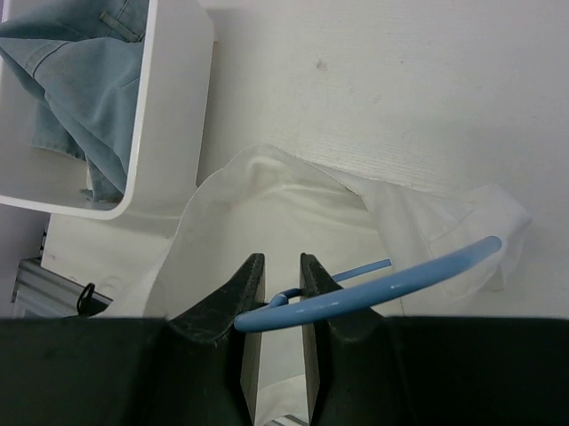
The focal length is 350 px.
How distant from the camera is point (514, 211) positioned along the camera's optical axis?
1.312ft

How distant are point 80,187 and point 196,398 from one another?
63.0cm

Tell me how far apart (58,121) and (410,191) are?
51.2 cm

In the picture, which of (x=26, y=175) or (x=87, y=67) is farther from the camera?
(x=26, y=175)

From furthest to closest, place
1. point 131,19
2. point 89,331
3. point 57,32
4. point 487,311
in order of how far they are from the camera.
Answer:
point 131,19
point 57,32
point 487,311
point 89,331

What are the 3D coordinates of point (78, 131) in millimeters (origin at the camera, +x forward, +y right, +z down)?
(456, -268, -105)

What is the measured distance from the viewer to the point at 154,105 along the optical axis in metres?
0.410

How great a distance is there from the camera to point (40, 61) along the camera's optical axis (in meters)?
0.412

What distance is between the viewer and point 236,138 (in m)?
0.540

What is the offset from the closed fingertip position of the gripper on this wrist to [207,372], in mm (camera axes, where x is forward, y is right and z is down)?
(-98, -8, 5)

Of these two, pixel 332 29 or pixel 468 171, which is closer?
pixel 468 171

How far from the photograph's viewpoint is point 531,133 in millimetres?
397

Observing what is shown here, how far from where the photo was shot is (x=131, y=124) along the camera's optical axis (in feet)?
1.408

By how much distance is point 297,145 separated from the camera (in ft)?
1.645

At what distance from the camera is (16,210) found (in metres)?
0.676

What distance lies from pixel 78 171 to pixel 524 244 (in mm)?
660

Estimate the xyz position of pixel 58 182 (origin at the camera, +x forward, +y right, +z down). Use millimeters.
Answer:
(561, -363, -48)

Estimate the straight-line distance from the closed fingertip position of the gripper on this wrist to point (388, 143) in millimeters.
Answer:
354

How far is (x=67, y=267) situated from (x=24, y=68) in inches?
15.24

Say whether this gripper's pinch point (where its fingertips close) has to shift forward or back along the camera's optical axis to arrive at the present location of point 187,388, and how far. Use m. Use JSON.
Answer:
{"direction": "back", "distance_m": 0.104}

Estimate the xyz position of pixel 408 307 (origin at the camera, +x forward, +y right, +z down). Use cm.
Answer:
(45.3, 16.3, 12.5)

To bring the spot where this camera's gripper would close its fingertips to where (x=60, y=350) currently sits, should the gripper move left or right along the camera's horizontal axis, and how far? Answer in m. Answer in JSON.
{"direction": "left", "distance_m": 0.017}

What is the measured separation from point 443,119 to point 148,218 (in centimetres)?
47.7

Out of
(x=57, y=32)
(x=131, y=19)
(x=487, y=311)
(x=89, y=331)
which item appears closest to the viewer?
(x=89, y=331)

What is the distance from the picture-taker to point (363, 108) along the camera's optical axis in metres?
0.469

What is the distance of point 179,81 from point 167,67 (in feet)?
0.103

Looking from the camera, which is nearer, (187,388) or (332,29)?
(187,388)
